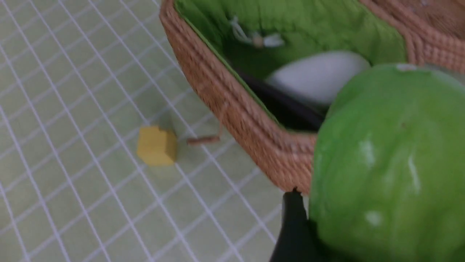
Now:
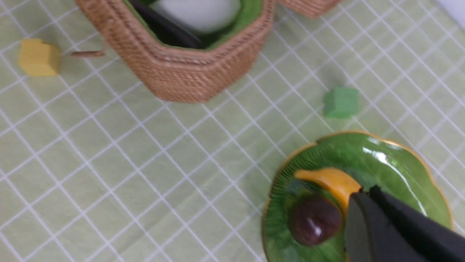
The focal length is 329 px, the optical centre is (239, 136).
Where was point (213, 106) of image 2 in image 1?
hidden
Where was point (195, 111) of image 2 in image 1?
hidden
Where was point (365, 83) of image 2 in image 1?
out of view
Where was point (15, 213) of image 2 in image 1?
out of view
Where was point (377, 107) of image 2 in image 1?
out of view
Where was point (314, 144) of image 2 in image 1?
out of view
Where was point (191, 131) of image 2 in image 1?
hidden
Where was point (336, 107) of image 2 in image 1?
out of view
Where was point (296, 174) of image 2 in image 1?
out of view
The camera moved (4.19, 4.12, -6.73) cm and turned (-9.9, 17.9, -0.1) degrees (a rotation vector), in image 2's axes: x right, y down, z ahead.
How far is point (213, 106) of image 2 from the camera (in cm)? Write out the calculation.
Same point in image 1: hidden, so can't triangulate
Depth ~ 45.1 cm
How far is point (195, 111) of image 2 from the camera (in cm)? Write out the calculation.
Same point in image 1: hidden, so can't triangulate
Depth ~ 44.5 cm
